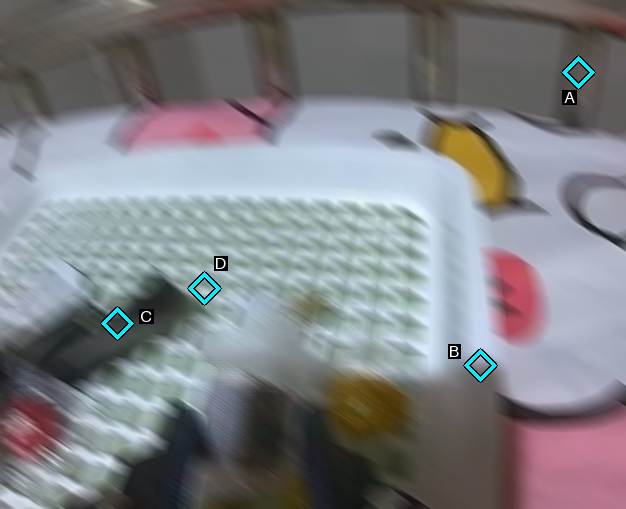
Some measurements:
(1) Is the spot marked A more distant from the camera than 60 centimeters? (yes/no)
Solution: No.
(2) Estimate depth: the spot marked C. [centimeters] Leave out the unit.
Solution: 18.4
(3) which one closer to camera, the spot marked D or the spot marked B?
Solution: spot marked B
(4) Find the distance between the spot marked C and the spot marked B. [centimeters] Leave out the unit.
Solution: 15.4
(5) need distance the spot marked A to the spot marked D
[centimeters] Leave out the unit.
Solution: 36.3
